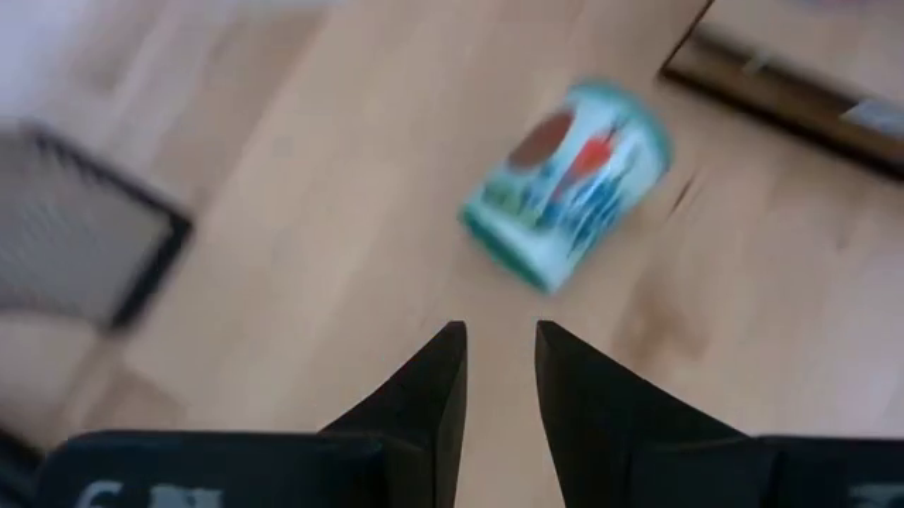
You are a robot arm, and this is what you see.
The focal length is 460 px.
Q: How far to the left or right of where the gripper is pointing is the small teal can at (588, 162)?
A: About 1.9 in to the right.
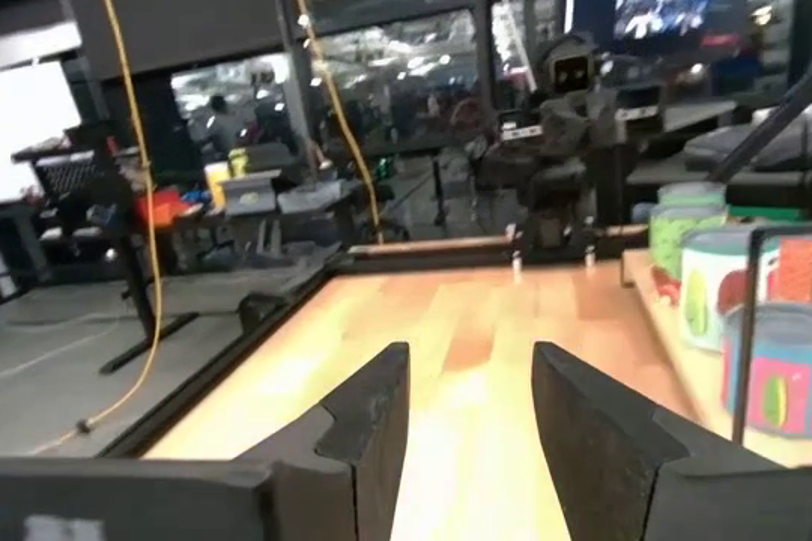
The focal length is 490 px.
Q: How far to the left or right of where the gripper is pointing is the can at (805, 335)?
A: About 7.9 in to the right.
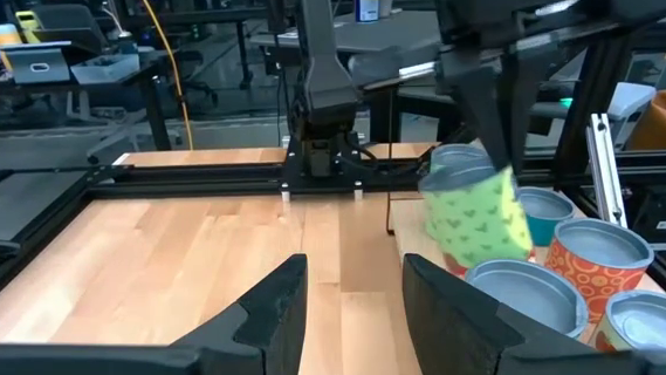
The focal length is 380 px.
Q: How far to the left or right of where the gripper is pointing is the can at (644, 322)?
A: About 7.4 in to the right.
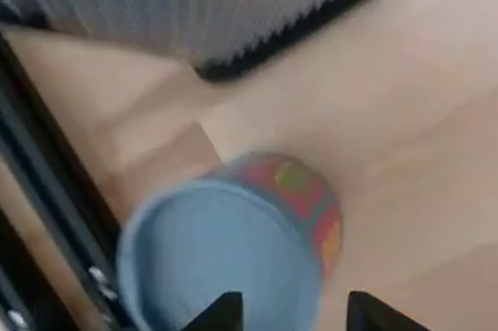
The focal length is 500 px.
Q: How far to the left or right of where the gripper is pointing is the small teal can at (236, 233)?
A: About 0.5 in to the left.
